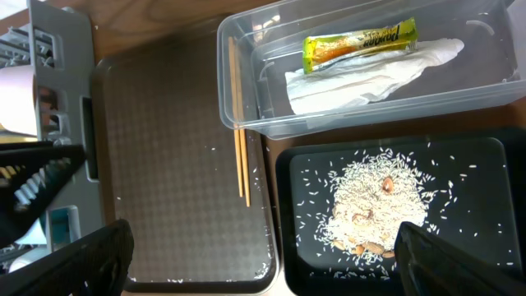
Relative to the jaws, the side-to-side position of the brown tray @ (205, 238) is 8.5 cm to the left.
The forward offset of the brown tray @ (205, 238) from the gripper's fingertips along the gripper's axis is 23.8 cm.
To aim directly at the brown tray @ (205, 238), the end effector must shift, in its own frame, down.
